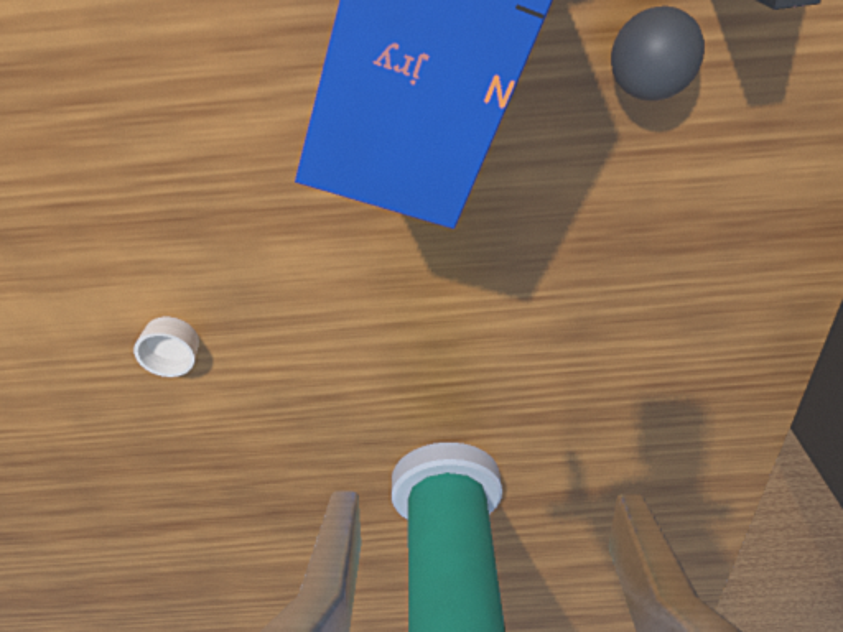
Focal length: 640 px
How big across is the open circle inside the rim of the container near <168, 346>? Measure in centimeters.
roughly 3.3 cm

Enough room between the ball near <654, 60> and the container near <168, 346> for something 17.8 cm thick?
yes

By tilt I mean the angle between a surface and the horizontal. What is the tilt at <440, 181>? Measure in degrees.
roughly 0 deg

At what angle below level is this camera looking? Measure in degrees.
roughly 52 deg

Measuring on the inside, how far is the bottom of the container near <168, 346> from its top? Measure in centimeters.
roughly 1.4 cm

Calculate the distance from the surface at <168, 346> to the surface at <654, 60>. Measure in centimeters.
roughly 34.0 cm

